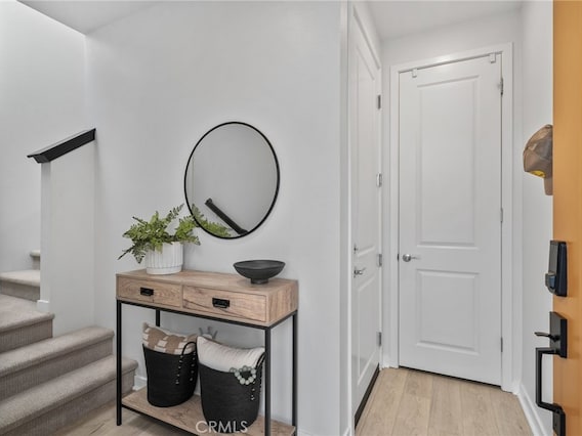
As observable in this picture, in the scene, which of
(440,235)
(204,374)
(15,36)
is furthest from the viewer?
(15,36)

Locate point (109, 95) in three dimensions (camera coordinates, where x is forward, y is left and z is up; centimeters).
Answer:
(257, 142, 96)

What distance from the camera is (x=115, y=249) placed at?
2.51 m

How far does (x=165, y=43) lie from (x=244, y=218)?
141 centimetres

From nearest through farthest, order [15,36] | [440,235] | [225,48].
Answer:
[225,48], [440,235], [15,36]

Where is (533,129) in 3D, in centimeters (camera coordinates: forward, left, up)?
(194, -145, 53)

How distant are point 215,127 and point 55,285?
1.64 meters

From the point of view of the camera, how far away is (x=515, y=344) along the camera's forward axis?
2.29m

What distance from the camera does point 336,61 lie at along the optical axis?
170 cm

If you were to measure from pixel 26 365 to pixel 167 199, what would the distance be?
130 cm

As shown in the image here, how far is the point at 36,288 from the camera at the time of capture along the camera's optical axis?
100 inches

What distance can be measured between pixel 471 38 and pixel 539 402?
100 inches

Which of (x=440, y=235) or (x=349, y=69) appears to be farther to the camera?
(x=440, y=235)

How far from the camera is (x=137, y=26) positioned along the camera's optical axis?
2447 millimetres

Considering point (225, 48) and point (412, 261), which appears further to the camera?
point (412, 261)

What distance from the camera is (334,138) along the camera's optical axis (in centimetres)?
171

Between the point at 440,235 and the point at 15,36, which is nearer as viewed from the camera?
the point at 440,235

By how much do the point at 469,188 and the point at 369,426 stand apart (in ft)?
5.82

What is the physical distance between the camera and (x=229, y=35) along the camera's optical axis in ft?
6.71

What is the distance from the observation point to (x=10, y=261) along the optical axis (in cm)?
299

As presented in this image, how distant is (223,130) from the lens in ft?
6.71

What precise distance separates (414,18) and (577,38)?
2039 mm

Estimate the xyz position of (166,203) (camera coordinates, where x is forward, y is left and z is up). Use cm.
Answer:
(227, 86, 10)
